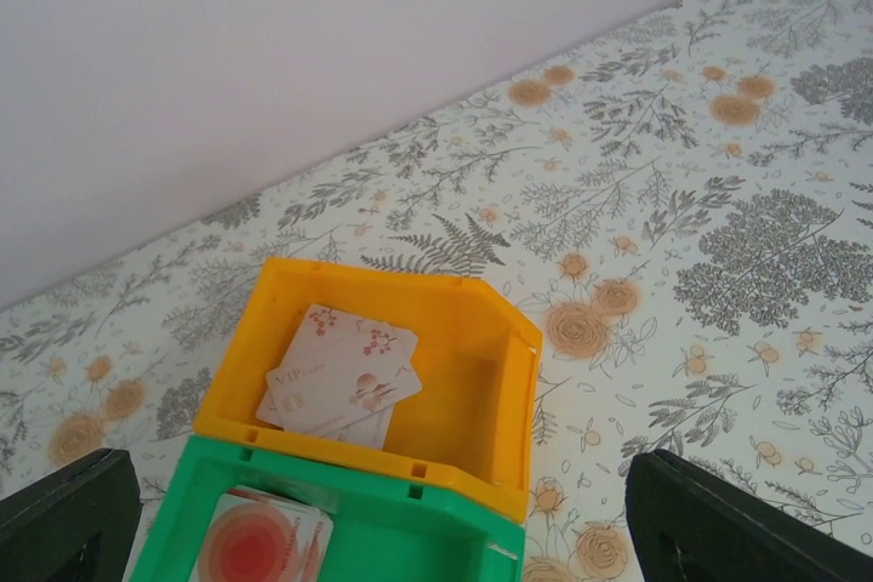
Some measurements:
the green tray at <415, 534> in-plane gripper correction: 2.1 cm to the right / 18.8 cm down.
fingertip-to-orange tray at <462, 424> lateral offset: 5.4 cm to the right.
forward distance from the gripper tips along the approach axis to the green tray at <415, 534>: 14.6 cm.
